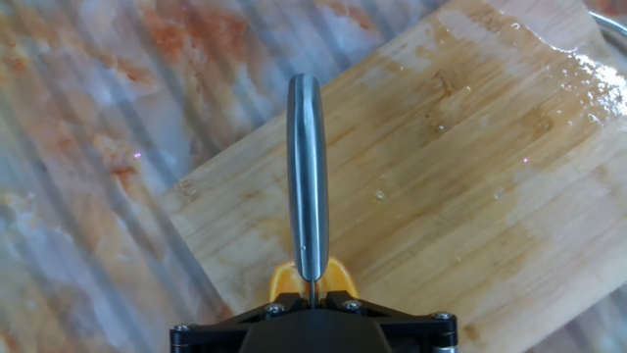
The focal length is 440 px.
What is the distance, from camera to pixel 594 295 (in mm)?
310

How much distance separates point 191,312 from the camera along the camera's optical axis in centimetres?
33.2

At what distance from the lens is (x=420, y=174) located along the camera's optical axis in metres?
0.318

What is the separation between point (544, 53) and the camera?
0.321 m

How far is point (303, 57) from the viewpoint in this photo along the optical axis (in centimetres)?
34.1

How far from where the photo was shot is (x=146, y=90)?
1.117 feet

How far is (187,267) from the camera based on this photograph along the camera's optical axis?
33.3 centimetres

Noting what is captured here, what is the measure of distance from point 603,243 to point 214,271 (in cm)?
27.6

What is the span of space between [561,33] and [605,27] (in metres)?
0.045

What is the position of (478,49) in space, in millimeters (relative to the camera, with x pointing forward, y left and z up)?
(322, -117, 97)

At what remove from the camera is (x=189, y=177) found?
1.050 feet

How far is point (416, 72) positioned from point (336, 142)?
0.255 ft

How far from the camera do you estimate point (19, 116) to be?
0.341m

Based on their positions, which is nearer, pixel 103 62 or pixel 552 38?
pixel 552 38

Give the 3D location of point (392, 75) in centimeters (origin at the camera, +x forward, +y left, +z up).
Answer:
(32.2, -5.5, 7.8)

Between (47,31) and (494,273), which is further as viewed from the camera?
(47,31)

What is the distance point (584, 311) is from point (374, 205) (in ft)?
0.572

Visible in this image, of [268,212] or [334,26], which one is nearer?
[268,212]

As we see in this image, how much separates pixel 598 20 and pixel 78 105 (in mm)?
402

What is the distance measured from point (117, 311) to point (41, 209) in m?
0.096

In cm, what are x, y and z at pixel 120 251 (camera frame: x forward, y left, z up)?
(33.5, 14.8, -5.2)
